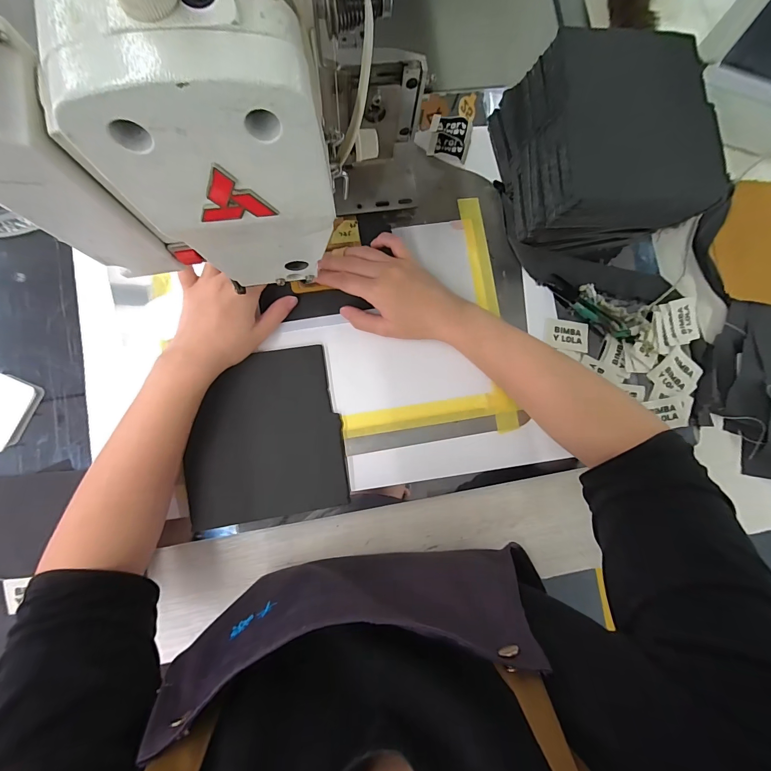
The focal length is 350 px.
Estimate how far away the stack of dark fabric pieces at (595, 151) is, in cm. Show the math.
Edge pixels: (489, 138), (720, 138)
Physical size ≈ 23.7 cm
Size in the image = 720 − 489 = 231 px
Distance = focal length × physical size ÷ size in the image = 350 × 23.7 ÷ 231 = 35.9 cm
